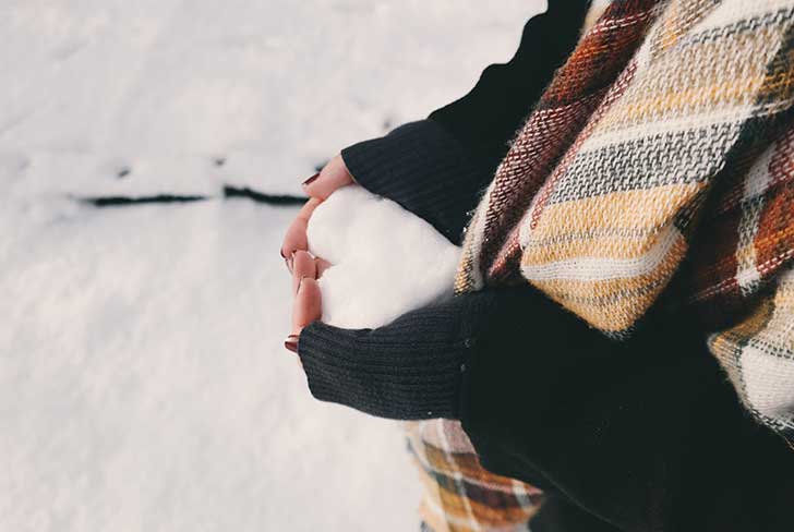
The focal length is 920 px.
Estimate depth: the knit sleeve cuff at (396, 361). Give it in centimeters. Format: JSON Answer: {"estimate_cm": 56.0}
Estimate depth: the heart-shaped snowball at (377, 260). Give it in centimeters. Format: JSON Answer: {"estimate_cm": 61.9}
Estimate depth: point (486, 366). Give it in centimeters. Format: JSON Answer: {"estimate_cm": 53.3}
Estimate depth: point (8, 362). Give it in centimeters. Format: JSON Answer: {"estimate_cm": 89.5}
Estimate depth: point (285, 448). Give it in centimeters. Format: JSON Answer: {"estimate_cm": 83.4}
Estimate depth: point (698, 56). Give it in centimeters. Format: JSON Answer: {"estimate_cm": 43.3}
